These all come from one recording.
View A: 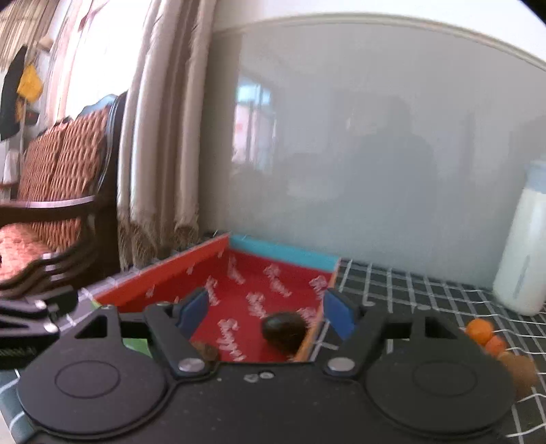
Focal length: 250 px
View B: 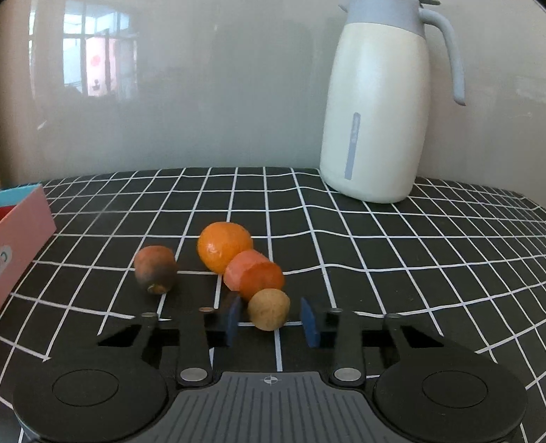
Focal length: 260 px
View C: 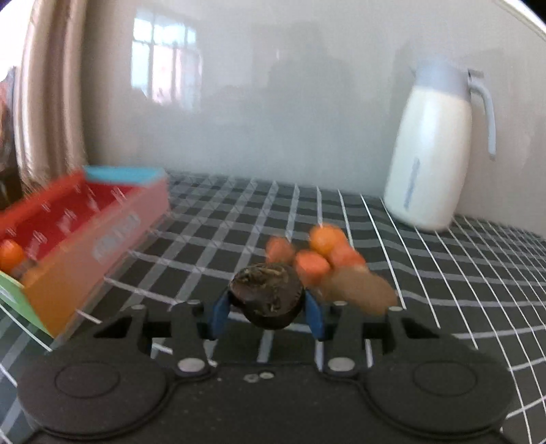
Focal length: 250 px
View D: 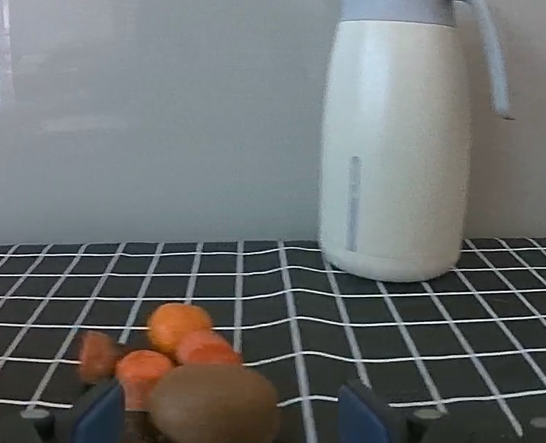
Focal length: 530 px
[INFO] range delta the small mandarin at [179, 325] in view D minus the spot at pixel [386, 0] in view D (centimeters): -7.6
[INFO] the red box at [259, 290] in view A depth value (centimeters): 32.9
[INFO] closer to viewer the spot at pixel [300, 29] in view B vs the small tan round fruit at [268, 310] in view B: small tan round fruit at [268, 310] in view B
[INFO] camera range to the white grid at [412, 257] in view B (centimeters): 21.0
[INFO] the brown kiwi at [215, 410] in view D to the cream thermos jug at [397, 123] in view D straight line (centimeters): 26.0
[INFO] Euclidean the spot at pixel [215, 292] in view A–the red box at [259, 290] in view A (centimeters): 5.8
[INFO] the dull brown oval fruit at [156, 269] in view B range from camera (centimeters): 15.2
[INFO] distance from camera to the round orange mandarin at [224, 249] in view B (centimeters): 16.5
